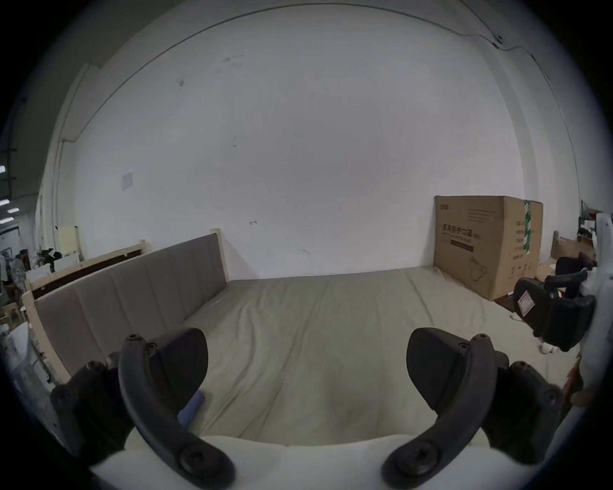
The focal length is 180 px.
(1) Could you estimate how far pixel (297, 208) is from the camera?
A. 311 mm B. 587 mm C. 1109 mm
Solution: C
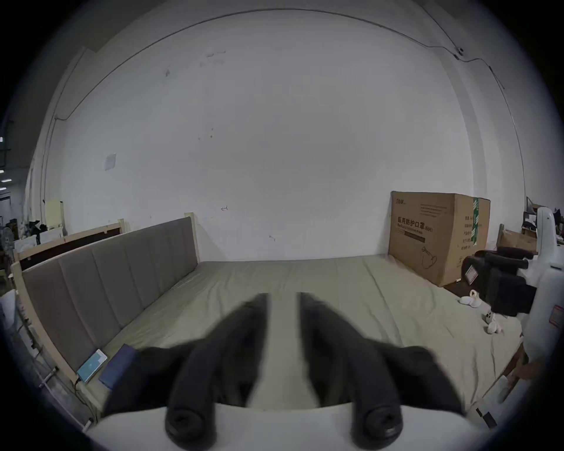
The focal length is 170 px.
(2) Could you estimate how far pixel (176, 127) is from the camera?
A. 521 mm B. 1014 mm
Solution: B
